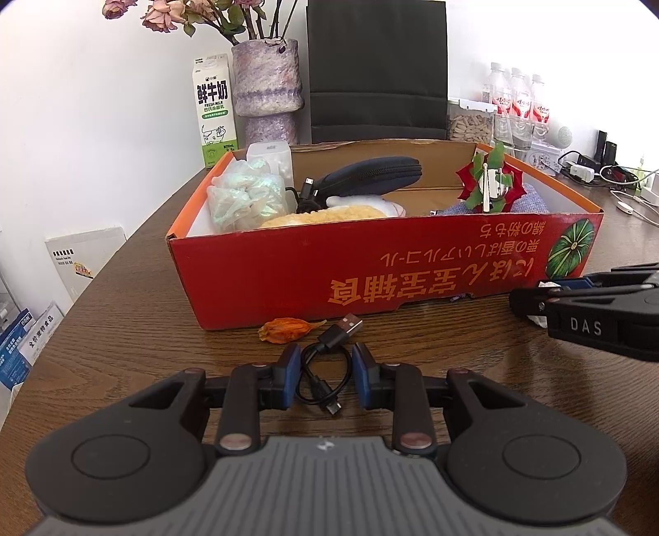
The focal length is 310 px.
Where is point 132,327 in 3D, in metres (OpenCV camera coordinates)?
(-0.150, 0.040, 0.201)

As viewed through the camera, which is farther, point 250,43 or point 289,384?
point 250,43

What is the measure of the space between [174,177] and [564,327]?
2.628ft

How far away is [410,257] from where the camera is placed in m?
0.173

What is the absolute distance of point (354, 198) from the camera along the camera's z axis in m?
0.251

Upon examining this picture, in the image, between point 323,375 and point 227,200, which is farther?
point 227,200

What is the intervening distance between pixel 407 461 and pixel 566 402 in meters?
0.153

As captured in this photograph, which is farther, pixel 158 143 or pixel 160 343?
pixel 158 143

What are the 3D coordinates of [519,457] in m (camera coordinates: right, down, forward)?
(0.039, 0.037, 0.046)

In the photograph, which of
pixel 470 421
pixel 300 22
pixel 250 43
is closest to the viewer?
pixel 470 421

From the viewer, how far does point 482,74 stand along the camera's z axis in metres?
0.526

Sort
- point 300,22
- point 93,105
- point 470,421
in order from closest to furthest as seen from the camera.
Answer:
point 470,421
point 300,22
point 93,105

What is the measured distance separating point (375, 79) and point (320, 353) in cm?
50.4

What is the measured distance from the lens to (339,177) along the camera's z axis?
0.253 m

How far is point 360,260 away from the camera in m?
0.171

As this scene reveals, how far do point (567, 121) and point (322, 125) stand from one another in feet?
2.193

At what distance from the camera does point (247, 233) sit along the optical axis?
0.506ft

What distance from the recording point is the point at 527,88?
50.8 centimetres

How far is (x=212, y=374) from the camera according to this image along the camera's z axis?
16.8 centimetres

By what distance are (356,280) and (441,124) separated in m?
0.478

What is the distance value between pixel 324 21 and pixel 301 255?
505 millimetres

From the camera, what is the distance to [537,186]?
262 millimetres

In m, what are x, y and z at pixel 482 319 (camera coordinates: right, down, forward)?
(0.107, 0.030, 0.193)
